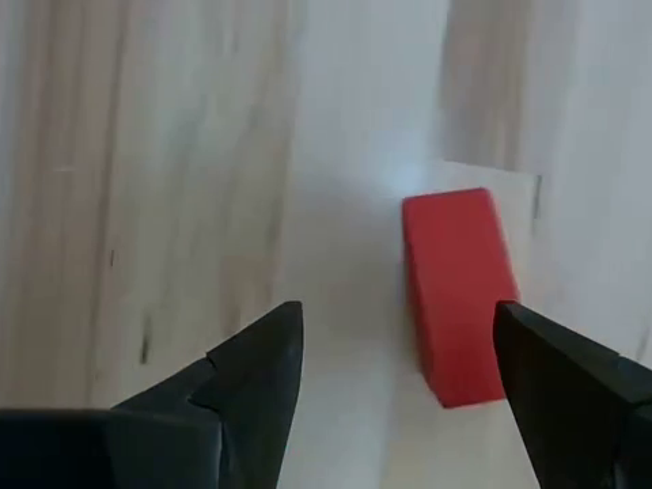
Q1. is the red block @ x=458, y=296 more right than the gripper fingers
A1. Yes.

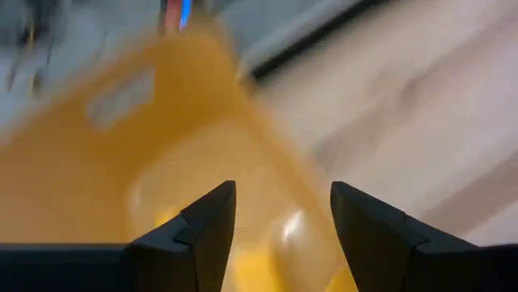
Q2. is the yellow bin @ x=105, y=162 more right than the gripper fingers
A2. No.

